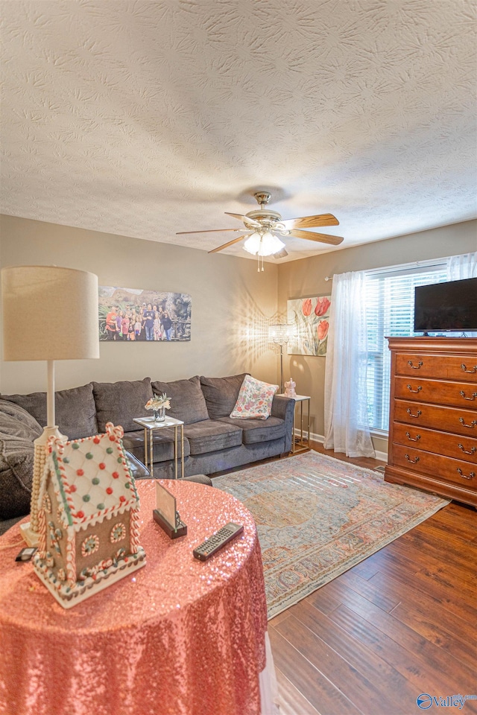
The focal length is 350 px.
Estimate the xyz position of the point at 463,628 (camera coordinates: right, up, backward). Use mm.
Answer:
(1090, -1313, -1688)

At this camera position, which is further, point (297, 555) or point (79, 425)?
point (79, 425)

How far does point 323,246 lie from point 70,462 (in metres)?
4.01

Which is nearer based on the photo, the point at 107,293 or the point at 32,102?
the point at 32,102

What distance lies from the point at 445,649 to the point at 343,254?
12.8 ft

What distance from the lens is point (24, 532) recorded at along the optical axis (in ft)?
3.44

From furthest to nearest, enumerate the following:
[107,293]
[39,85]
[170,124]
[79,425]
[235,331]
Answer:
[235,331] > [107,293] > [79,425] > [170,124] > [39,85]

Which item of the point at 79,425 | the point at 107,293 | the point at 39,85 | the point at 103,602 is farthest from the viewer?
the point at 107,293

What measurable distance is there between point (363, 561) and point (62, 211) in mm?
3624

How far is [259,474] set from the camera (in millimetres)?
3570

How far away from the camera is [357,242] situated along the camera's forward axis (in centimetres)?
414

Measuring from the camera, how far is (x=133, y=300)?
13.0 feet

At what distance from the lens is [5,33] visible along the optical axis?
4.22 feet

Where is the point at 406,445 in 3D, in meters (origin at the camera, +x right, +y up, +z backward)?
(1.61, -0.85, -3.35)

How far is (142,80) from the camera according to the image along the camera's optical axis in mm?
1526

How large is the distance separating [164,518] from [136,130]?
6.35 feet

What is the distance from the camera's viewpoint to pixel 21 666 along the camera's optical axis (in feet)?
2.44

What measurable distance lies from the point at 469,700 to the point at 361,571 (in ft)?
2.48

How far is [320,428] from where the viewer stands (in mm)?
4809

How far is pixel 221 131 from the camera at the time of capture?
190cm

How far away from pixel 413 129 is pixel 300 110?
66 cm

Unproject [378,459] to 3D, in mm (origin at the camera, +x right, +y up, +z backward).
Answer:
(1640, -1202, -4098)
